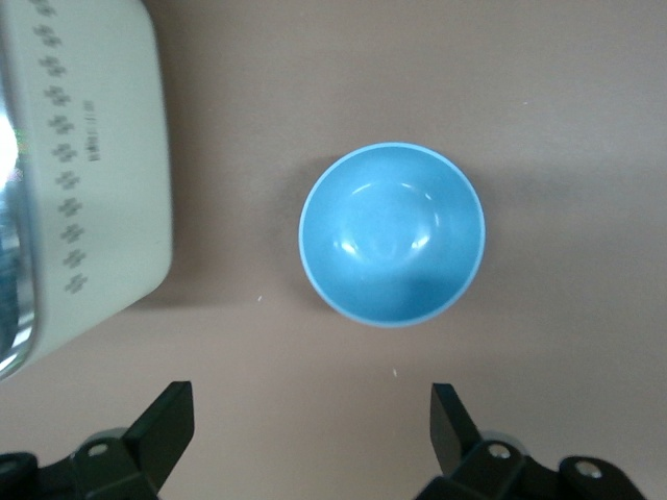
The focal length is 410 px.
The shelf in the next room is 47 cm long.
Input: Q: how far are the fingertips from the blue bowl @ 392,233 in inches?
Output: It's 7.5in.
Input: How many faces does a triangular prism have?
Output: Five faces
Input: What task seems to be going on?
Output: The gripper seems to be approaching a small bowl, perhaps to pick it up.
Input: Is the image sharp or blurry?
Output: Fairly sharp, slightly soft
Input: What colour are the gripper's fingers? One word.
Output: Black
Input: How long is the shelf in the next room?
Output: 47 cm
